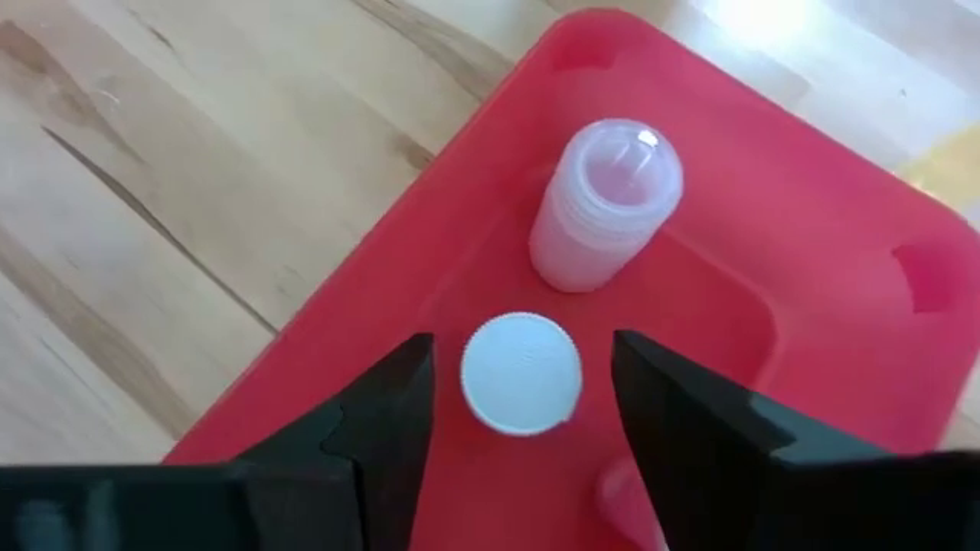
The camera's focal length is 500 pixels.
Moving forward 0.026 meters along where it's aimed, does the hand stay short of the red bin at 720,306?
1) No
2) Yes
2
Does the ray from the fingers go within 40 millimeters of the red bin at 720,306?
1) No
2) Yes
1
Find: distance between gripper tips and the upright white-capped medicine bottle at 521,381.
0.009 meters
